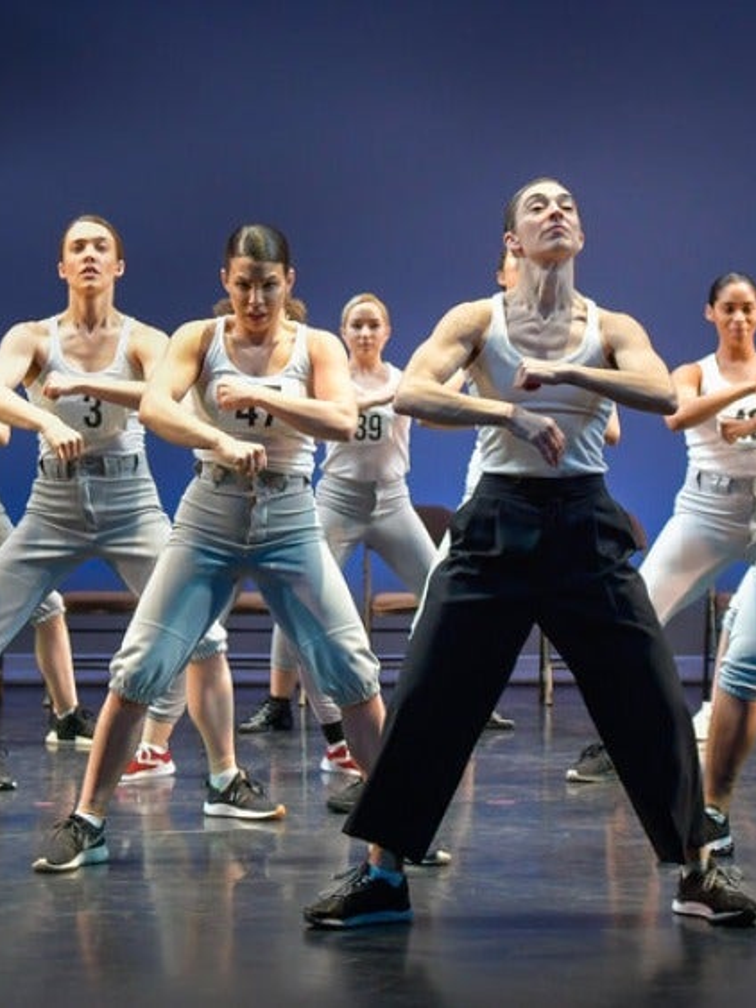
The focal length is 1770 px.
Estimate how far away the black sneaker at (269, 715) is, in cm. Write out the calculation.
Edges: (238, 726), (294, 722)
Real size across the view: about 25.2 cm
Apparent size = sqrt((294 - 238)^2 + (726 - 722)^2) = 56 px
Distance from the camera = focal length * real size / apparent size = 1770 * 25.2 / 56 = 796.5 cm
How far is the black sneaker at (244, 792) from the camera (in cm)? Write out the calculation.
Edges: (203, 804), (285, 812)
Real size across the view: about 24.8 cm
Apparent size = sqrt((285 - 203)^2 + (812 - 804)^2) = 82 px
Distance from the camera = focal length * real size / apparent size = 1770 * 24.8 / 82 = 535.3 cm
